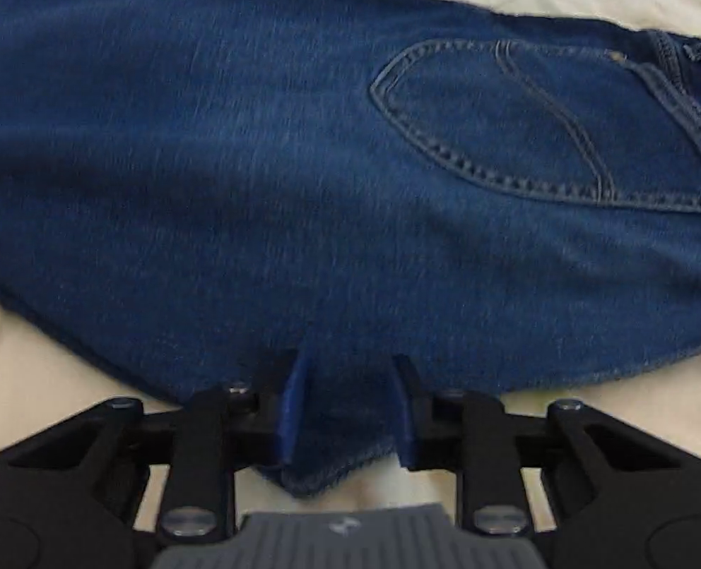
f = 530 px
[request] How far away from the viewer does the spot at (499, 265) sit? Reply in plain English.
[reply] About 187 millimeters.
[request] depth of the spot at (342, 338)
Reply in plain English.
[reply] 160 millimeters.
[request] Please tell me the depth of the spot at (386, 313) as seen from the camera. Reply in plain English.
[reply] Somewhere near 176 millimeters.
[request] I want to know how far the spot at (74, 196) is from the camera. Reply in plain English.
[reply] It's 186 millimeters away.
[request] the depth at the spot at (191, 342)? Reply in plain English.
[reply] Approximately 167 millimeters.
[request] Give the depth of the spot at (151, 212) relative to the camera. Reply in plain English.
[reply] That's 185 millimeters.
